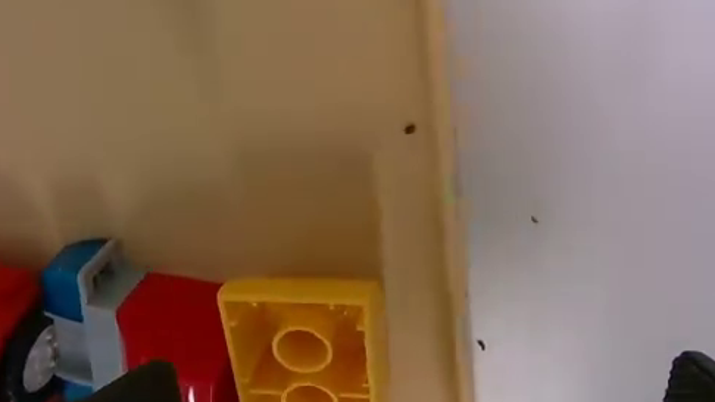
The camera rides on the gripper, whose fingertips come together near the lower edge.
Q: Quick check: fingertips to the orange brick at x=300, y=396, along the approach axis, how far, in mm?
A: 30
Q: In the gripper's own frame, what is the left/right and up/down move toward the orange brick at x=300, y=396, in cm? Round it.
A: left 3; down 3
